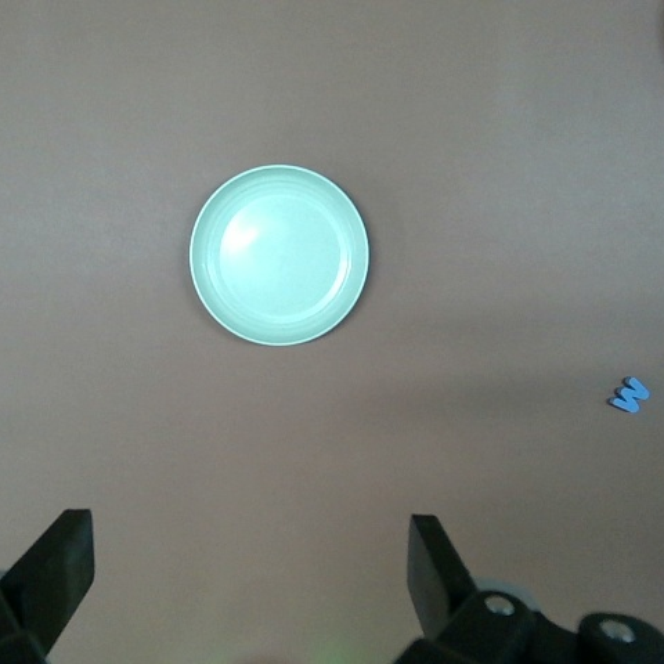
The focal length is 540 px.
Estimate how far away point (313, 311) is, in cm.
62.0
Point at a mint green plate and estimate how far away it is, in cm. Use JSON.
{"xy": [280, 241], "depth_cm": 61.3}
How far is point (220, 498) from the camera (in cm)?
66.7
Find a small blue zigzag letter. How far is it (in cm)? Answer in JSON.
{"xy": [634, 393], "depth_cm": 63.3}
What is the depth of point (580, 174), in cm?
60.1
